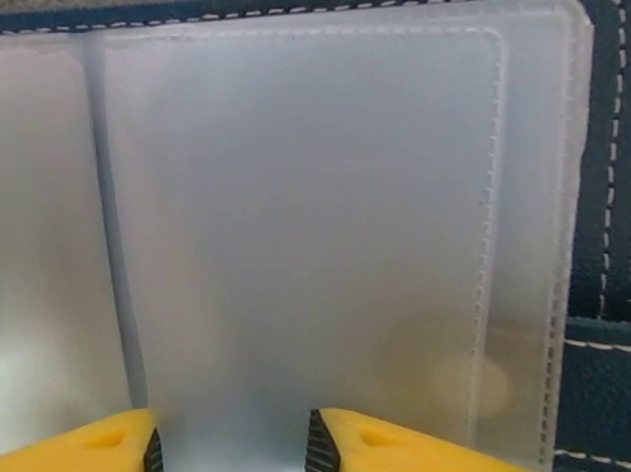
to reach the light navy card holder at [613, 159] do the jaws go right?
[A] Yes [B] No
A

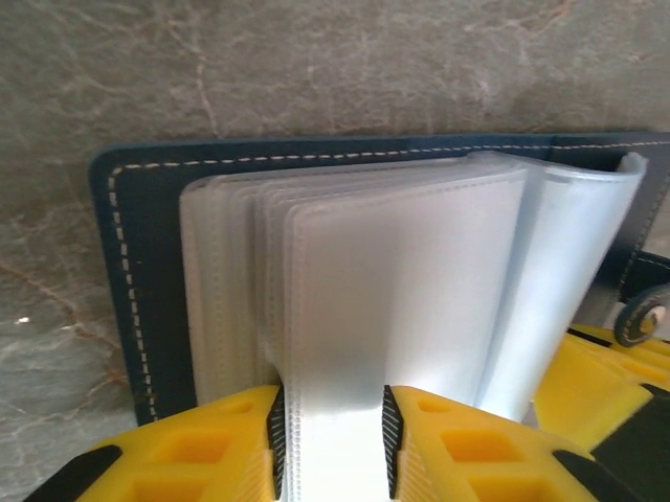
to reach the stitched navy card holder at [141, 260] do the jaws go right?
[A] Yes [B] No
B

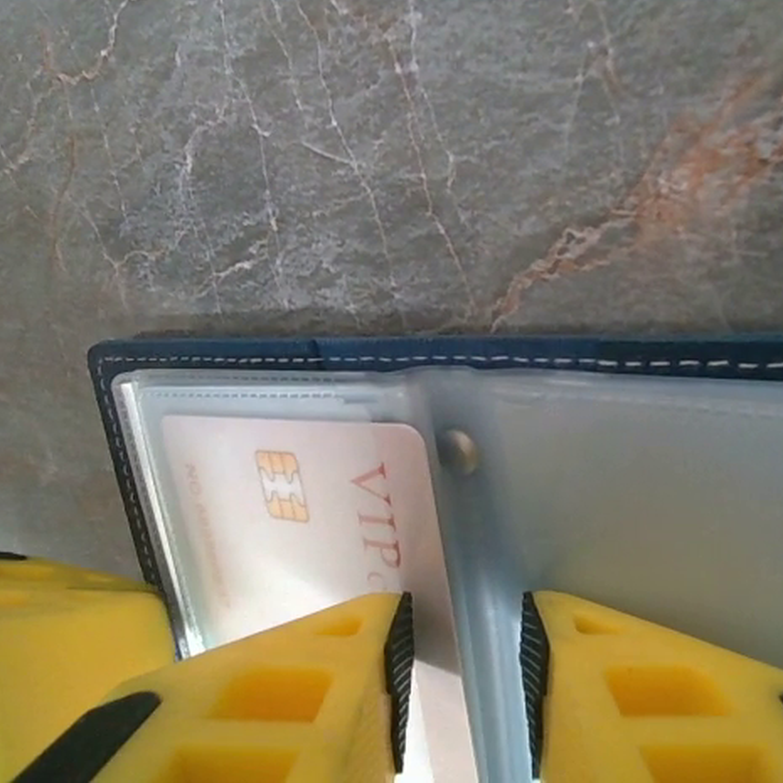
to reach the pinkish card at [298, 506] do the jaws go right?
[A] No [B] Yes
A

